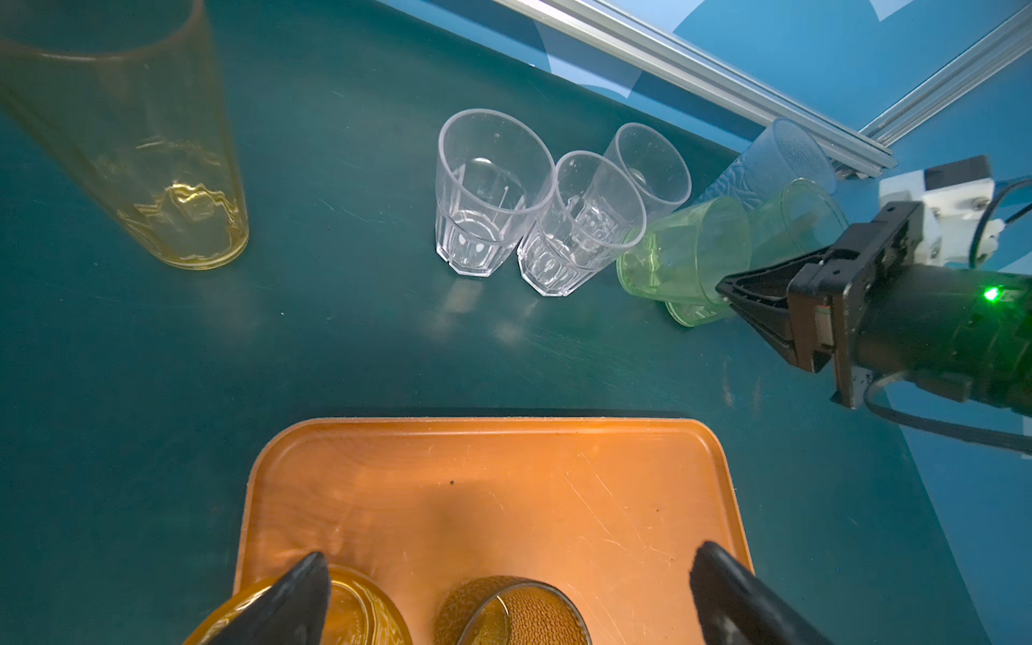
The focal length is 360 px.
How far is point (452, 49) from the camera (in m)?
0.40
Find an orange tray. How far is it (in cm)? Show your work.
Pixel: (582, 504)
Opposite edges: (241, 531), (743, 531)
Size in pixels = 743 - 241 = 502 px
Real size ≈ 37.9 cm
Depth = focal length * real size / size in pixels = 360 * 37.9 / 502 = 27.2 cm
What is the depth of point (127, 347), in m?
0.21
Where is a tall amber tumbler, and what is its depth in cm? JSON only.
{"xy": [109, 68], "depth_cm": 12.3}
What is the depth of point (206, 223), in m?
0.20
